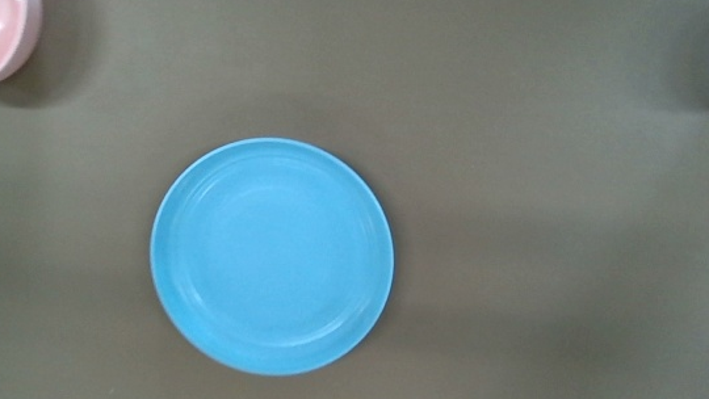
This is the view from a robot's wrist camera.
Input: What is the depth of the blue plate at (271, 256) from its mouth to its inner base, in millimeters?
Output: 13
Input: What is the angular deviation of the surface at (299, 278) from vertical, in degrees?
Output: 89
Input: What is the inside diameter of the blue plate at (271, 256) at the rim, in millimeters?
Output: 191
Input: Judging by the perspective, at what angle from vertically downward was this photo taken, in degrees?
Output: 8
